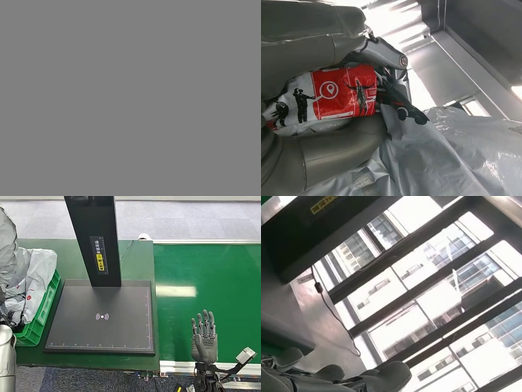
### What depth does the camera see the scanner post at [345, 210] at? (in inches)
20.4 inches

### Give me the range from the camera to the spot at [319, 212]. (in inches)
21.1 inches

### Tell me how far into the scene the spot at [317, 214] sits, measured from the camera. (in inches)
21.0 inches

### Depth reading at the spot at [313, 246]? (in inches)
20.1 inches

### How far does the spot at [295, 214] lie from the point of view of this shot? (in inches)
21.6 inches

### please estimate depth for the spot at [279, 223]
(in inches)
21.8 inches

